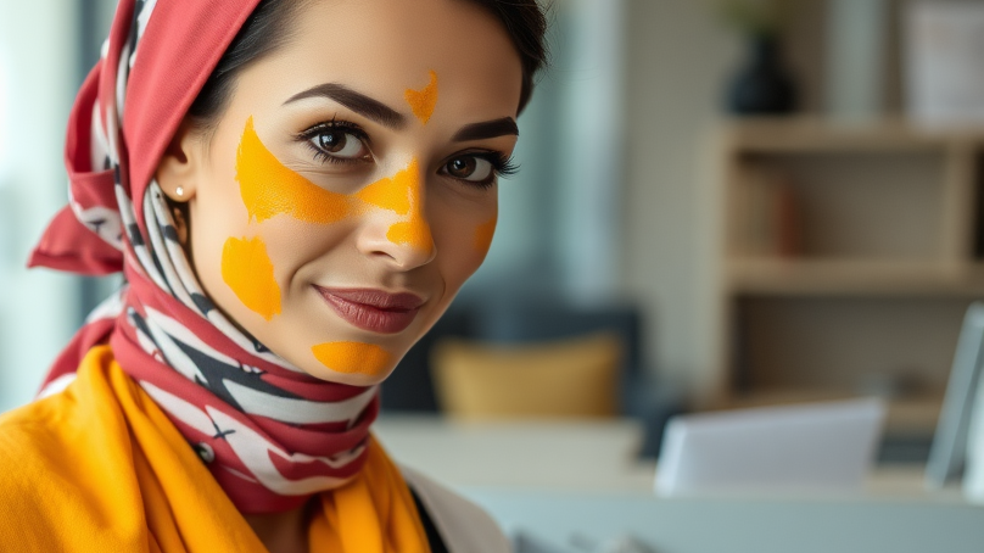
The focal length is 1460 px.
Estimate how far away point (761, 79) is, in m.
5.391
